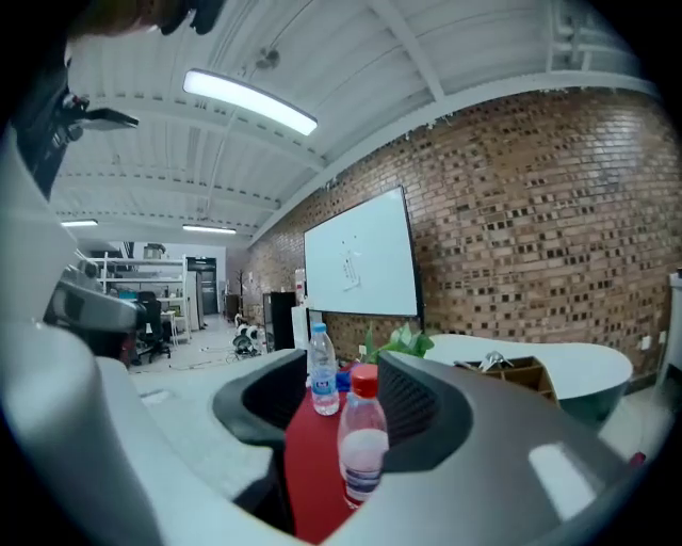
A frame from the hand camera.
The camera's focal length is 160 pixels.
Between the spot at pixel (388, 333) and the spot at pixel (317, 161), which is at greater depth?
spot at pixel (317, 161)

Between the spot at pixel (275, 241) and the spot at pixel (216, 260), which is at greater depth?
spot at pixel (216, 260)

Calculate the distance from the spot at pixel (216, 260) to the spot at pixel (429, 218). (in centimeters) Number only.
742

Say how far the spot at pixel (478, 196) is from the spot at pixel (317, 161). (in centimeters) Number only.
206

Say how far the spot at pixel (275, 241) is from the spot at pixel (388, 333). (in centimeters) Number only.
278

Find the distance between the spot at pixel (429, 218) and the camera. (in centimeters) Number only.
118

